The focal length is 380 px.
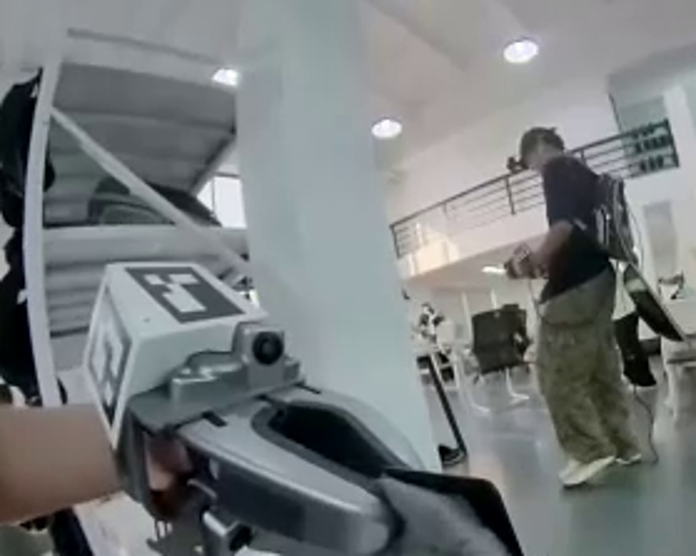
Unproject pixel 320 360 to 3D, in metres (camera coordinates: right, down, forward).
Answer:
(-0.056, 0.151, 0.731)

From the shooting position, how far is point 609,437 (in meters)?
1.27

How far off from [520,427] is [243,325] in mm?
2728

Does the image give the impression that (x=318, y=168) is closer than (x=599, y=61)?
Yes

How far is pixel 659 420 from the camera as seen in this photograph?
1607 millimetres

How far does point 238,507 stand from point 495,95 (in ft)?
25.63

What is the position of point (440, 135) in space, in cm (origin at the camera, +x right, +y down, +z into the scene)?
(165.9, -288.8, 757.1)

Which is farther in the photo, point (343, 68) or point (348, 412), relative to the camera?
point (343, 68)

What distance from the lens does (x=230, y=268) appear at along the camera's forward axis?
4.075 feet

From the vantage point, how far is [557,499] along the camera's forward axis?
3.881ft

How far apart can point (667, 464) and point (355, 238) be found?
1.59 metres

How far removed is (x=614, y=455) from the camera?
4.093 ft

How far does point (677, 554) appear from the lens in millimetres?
572

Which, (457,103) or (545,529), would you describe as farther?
(457,103)

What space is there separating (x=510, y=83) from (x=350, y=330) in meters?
7.28

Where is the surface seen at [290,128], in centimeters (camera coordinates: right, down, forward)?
(-12.2, -29.5, 80.6)

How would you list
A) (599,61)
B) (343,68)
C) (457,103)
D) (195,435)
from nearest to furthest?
(195,435) < (343,68) < (599,61) < (457,103)

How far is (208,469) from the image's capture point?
15.3 cm

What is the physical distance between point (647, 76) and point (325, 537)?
24.497ft

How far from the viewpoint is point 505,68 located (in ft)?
21.18

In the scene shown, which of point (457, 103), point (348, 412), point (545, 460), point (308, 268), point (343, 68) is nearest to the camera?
point (348, 412)

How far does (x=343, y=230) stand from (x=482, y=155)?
693.4 centimetres

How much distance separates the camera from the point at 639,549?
0.68m
